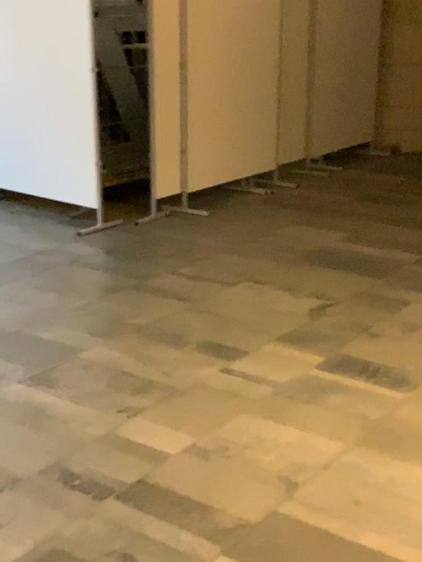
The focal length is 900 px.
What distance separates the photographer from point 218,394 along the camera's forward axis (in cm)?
358

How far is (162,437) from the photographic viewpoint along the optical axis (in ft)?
10.6

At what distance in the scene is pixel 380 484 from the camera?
2943mm

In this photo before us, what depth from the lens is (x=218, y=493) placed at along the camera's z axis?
2881 mm

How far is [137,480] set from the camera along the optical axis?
295 centimetres

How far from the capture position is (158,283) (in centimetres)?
488

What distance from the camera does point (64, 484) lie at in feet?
9.57

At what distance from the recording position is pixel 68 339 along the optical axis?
13.5 ft
